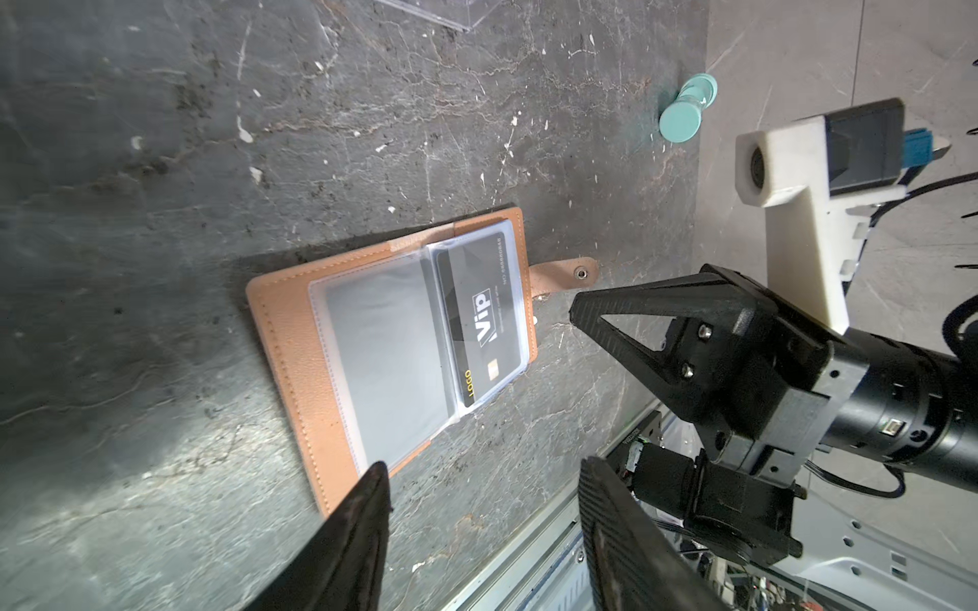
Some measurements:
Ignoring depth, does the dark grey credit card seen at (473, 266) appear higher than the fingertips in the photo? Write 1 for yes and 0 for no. 1
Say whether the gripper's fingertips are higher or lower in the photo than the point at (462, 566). higher
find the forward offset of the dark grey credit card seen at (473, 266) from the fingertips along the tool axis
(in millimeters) 116 millimeters
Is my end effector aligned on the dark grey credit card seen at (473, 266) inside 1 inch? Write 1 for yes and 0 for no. 1
